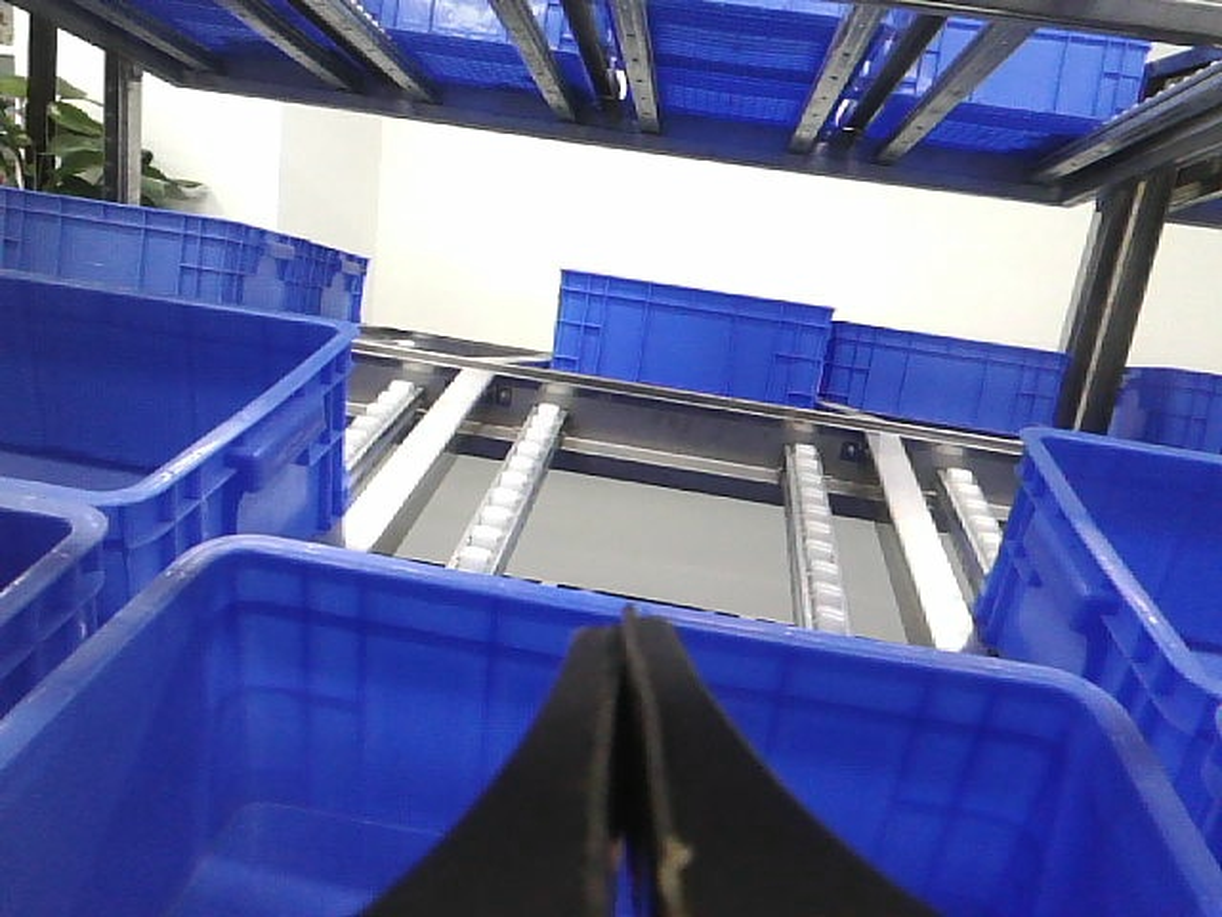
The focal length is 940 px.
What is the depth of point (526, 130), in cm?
205.8
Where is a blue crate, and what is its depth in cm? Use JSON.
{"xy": [728, 344], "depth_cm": 149.2}
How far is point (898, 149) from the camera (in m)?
1.938
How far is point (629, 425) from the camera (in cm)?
113.3
